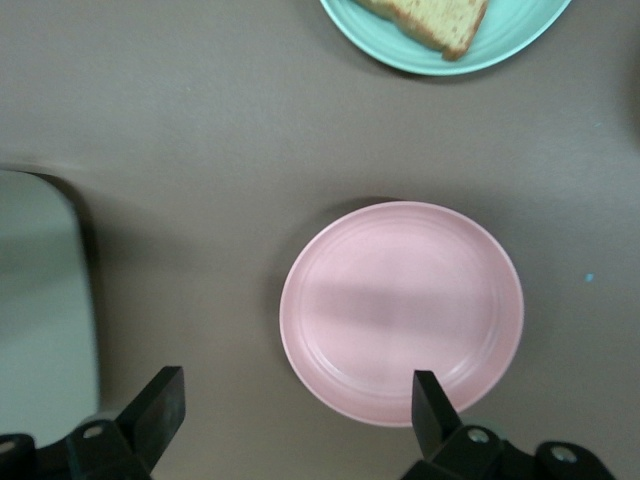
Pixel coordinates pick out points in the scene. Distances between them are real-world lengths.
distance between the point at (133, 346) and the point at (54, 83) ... 0.232 m
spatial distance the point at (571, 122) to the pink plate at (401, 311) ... 0.202 m
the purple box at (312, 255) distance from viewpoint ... Not in this picture
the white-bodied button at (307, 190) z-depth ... Can't see any white-bodied button
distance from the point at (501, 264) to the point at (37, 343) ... 0.354 m
